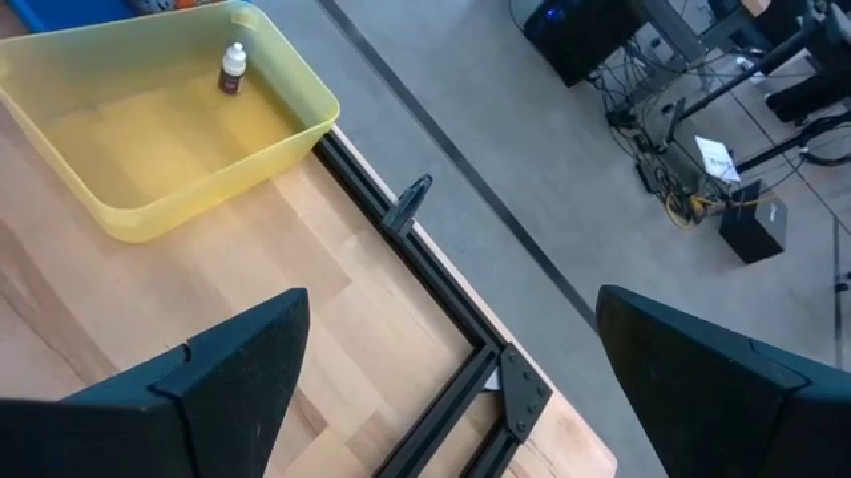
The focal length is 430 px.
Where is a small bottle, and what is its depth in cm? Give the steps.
Location: (234, 64)
Opposite edges: (228, 93), (238, 42)
Size in pixels = sqrt((238 - 228)^2 + (93 - 42)^2) = 52 px
True size ≈ 4.4 cm
Depth = focal length * true size / size in pixels = 430 * 4.4 / 52 = 36.4 cm
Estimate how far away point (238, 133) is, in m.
0.364
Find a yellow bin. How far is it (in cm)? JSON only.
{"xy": [157, 145], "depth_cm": 32.6}
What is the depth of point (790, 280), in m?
2.687
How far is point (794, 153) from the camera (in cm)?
307.9
